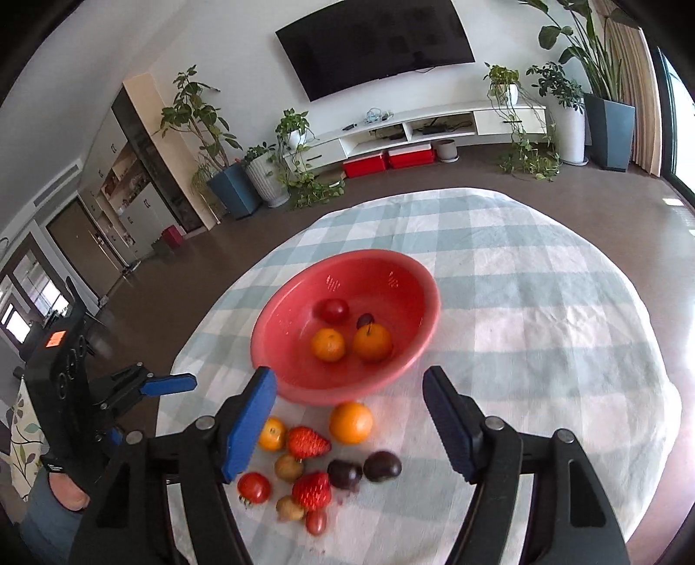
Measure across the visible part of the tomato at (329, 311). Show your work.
True span ~ 3.6 cm
Edges: (319, 311), (349, 311)
Span in pixels = 349 - 319 = 30 px
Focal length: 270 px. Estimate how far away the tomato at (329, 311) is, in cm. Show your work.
Distance from the camera = focal length * true span / span in pixels = 270 * 3.6 / 30 = 32.4 cm
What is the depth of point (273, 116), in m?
1.88
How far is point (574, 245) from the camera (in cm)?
26.3
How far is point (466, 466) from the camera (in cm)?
6.3
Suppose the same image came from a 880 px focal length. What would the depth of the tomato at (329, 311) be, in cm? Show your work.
Distance from the camera = focal length * true span / span in pixels = 880 * 3.6 / 30 = 105.6 cm
